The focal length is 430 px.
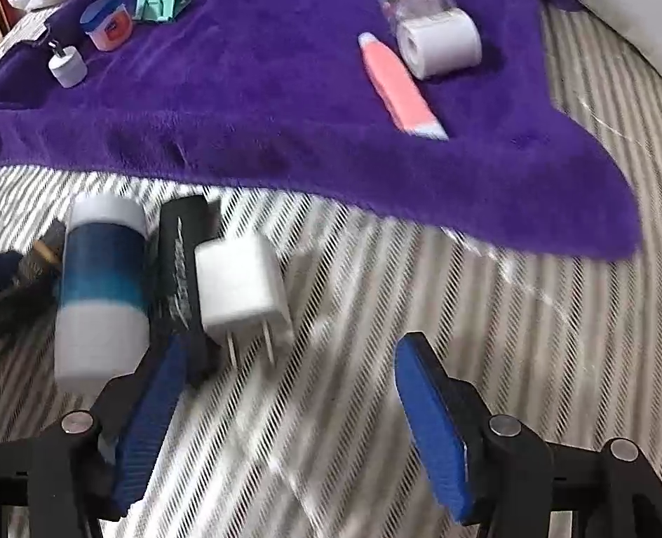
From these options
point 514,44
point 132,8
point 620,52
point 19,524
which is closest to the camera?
point 19,524

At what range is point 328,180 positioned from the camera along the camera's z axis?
0.160 meters

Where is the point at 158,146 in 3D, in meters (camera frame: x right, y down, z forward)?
(-0.073, -0.052, 0.168)

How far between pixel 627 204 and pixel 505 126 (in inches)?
2.34

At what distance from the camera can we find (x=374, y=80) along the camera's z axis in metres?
0.186

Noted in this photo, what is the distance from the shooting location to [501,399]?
0.431 feet

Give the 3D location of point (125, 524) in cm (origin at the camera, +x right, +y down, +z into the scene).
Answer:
(-7.1, 9.6, 12.4)

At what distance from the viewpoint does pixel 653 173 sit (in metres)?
0.157

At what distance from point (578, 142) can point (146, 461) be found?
0.154 metres

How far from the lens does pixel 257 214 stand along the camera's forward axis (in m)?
0.175

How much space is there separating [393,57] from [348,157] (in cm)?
7.7

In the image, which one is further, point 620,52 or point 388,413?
point 620,52

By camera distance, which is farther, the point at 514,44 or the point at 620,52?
the point at 620,52

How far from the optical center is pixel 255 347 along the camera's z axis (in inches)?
5.94

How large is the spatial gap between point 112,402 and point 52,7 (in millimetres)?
490

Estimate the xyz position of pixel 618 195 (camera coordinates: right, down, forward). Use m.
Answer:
(0.110, -0.025, 0.136)

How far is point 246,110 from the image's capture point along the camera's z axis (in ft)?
0.651

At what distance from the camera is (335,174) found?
0.511ft

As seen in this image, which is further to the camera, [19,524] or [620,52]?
[620,52]

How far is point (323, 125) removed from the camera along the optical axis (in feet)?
0.467

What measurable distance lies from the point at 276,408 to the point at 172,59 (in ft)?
0.696

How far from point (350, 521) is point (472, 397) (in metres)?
0.065

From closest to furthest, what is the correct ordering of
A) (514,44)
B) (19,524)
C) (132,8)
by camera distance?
(19,524) → (514,44) → (132,8)
